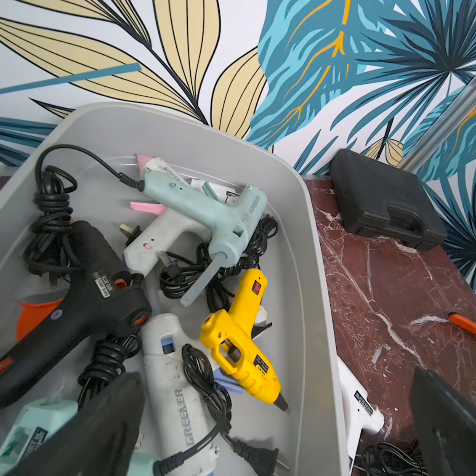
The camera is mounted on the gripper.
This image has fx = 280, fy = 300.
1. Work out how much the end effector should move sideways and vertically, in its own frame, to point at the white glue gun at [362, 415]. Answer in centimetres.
10.4 centimetres right, 26.1 centimetres down.
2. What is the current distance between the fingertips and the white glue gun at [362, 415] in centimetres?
31.5 centimetres.
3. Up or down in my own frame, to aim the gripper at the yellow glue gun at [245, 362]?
Down.
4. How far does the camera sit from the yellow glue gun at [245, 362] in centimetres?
28.6 centimetres.
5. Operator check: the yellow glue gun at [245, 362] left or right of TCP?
Left.
